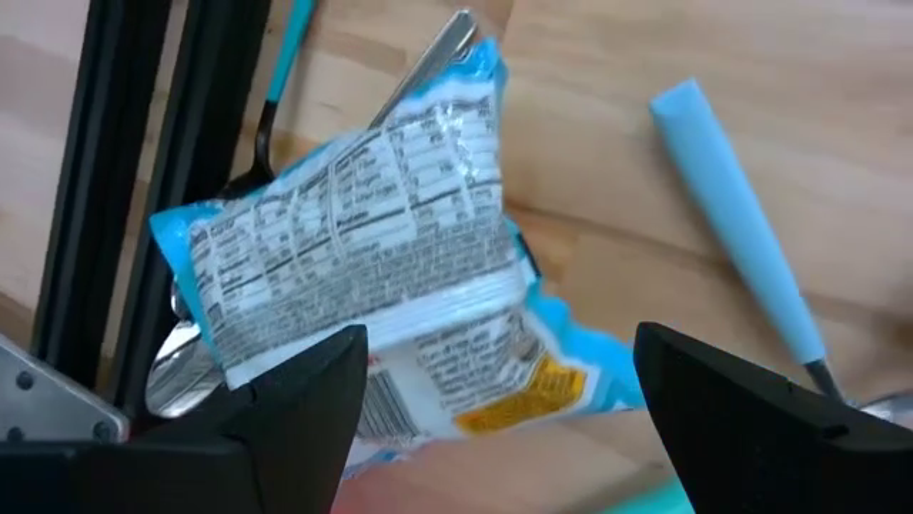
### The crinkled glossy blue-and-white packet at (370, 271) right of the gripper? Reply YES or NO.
NO

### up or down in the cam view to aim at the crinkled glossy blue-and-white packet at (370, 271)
Up

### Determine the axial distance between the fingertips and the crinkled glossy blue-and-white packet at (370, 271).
~0.6 inches

